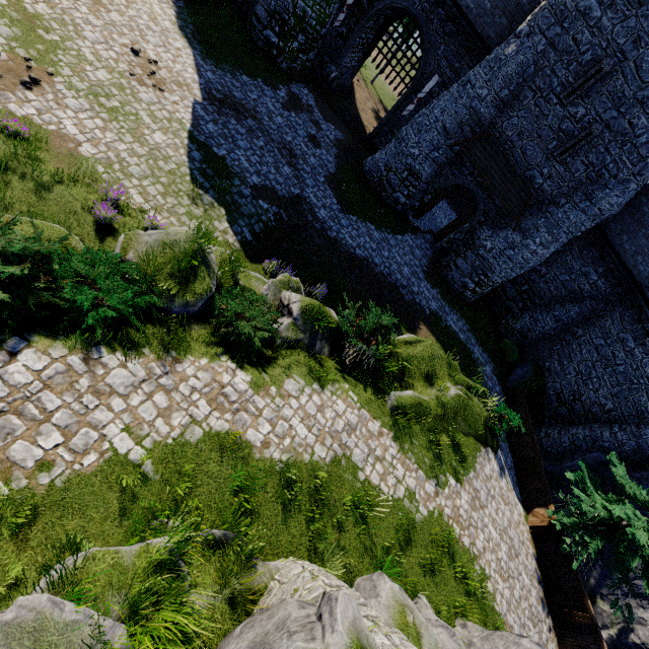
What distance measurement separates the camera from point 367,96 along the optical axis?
2859 centimetres

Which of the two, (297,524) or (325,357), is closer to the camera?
(297,524)

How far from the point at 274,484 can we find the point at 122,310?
491 cm

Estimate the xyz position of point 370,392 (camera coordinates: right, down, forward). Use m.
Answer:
(1.48, 2.20, 10.42)

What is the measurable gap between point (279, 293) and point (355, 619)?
7899 mm

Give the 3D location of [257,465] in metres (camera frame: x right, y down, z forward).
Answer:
(-1.50, 3.16, 7.24)

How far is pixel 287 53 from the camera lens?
20.1 metres

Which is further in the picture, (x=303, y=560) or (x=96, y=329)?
(x=303, y=560)

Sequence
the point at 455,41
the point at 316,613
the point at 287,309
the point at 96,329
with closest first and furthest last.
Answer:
1. the point at 316,613
2. the point at 96,329
3. the point at 287,309
4. the point at 455,41

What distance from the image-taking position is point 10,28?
10352mm

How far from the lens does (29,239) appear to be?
5.58m

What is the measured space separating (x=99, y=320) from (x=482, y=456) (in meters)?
13.5

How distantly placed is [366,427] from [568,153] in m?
18.1

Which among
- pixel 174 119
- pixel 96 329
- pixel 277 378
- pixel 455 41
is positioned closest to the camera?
pixel 96 329

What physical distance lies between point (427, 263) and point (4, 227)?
20492 millimetres

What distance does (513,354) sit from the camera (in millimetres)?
22797

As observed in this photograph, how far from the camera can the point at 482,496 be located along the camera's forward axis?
11836 millimetres

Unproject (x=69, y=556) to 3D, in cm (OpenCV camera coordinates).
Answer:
(-370, 336, 471)

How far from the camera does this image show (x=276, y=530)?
693cm

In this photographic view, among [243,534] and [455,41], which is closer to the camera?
[243,534]

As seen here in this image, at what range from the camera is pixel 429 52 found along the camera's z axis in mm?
19891

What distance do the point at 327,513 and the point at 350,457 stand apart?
1.55 meters

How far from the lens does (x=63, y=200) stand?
872cm
